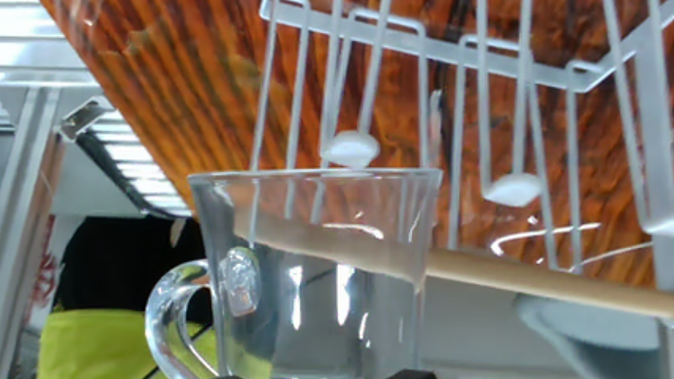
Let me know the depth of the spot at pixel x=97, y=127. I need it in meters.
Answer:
That's 0.653 m.
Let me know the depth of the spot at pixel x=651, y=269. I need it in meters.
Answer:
That's 0.738 m.
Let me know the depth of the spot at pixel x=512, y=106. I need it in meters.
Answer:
That's 0.558 m.
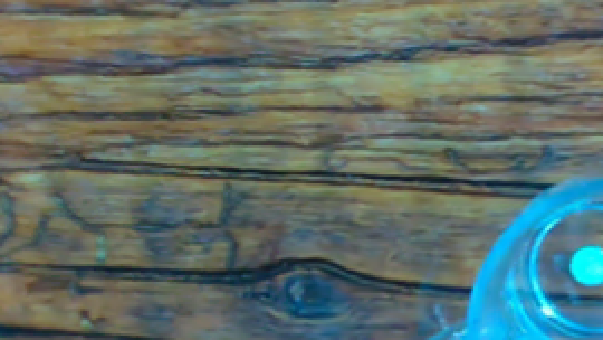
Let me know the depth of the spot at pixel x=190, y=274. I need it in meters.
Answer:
That's 0.436 m.
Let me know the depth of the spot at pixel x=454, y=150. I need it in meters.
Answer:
That's 0.409 m.
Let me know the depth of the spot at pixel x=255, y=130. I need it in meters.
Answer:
That's 0.427 m.
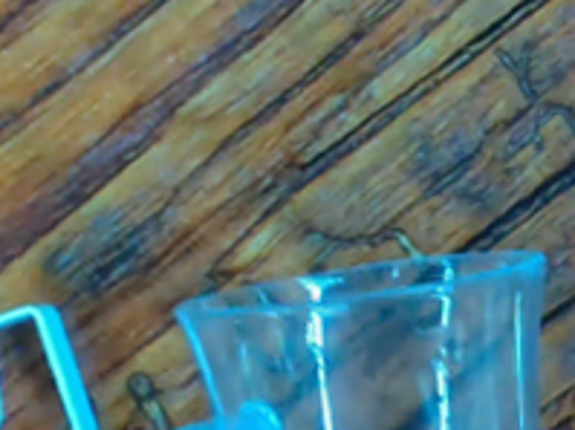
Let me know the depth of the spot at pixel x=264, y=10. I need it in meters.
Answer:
That's 0.373 m.
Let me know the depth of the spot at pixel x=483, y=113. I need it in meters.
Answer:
That's 0.362 m.
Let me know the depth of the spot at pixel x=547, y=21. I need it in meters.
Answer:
That's 0.361 m.
